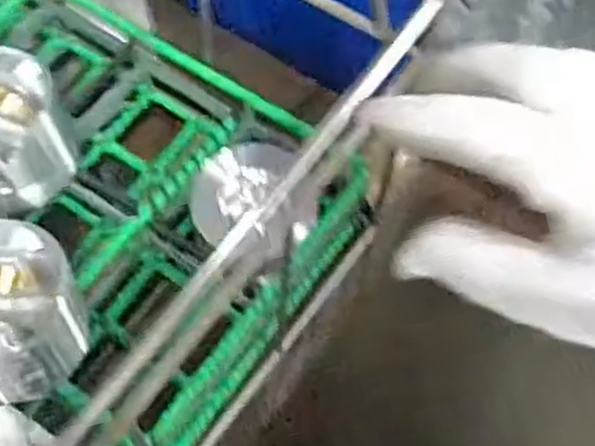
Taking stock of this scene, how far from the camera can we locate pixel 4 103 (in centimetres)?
66.5

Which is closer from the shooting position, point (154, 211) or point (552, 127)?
point (552, 127)

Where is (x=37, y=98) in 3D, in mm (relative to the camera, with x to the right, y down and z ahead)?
(-213, -102, 651)

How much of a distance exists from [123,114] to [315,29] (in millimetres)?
221

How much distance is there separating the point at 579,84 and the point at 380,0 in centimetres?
29.1

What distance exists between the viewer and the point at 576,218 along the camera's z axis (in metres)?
0.275

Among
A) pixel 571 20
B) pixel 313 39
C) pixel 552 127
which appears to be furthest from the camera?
pixel 571 20

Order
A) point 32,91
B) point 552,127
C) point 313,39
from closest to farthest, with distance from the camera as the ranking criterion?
1. point 552,127
2. point 32,91
3. point 313,39

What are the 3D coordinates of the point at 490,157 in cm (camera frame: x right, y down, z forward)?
(6.8, -2.3, 28.5)

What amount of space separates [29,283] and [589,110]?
0.437 meters

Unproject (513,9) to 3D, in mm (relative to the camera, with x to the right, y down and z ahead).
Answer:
(326, -323, 1234)

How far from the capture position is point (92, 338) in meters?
0.731

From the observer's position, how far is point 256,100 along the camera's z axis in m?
0.744

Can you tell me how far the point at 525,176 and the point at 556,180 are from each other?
0.010 m

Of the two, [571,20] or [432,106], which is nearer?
[432,106]

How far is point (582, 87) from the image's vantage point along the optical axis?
293 mm

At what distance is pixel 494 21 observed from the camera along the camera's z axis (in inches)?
49.77

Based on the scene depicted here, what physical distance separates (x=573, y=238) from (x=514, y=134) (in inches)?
1.61

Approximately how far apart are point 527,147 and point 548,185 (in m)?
0.015

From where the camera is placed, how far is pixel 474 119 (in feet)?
0.959

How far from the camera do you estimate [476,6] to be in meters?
1.271

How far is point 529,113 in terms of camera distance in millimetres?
283
